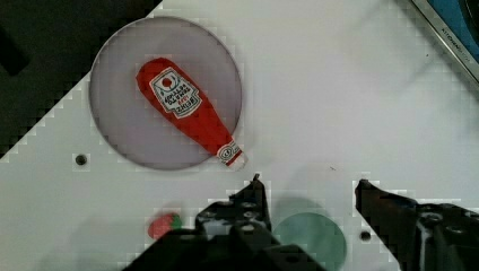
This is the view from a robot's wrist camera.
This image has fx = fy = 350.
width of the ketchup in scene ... 0.060 m
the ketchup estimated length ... 0.219 m
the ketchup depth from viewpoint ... 0.527 m
